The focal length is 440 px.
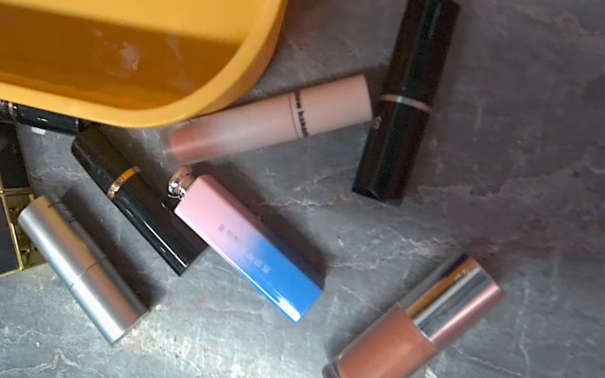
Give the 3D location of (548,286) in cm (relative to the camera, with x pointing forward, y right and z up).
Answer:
(19.9, 9.5, -3.6)

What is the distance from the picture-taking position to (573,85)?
19.6 centimetres

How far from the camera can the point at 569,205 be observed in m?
0.197

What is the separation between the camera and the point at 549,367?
0.200m

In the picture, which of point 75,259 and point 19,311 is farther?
point 19,311

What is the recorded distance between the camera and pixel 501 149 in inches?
7.82

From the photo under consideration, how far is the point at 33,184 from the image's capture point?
21.6cm

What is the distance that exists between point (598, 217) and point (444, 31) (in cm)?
9.0

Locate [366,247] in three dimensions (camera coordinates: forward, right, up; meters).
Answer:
(0.205, 0.026, -0.024)

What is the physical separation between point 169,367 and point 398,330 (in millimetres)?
111

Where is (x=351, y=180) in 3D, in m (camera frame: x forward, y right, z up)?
(0.204, 0.019, 0.004)

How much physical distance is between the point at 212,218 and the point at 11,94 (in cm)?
9.1

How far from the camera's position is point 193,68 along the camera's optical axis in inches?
7.95

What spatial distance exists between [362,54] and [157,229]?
11.6 centimetres

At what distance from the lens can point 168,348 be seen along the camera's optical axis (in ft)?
0.699

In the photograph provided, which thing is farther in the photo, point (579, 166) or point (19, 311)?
point (19, 311)

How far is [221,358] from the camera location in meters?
0.211

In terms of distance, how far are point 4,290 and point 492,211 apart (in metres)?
0.245

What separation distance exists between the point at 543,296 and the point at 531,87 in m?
0.078

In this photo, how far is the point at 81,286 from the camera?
0.630 feet
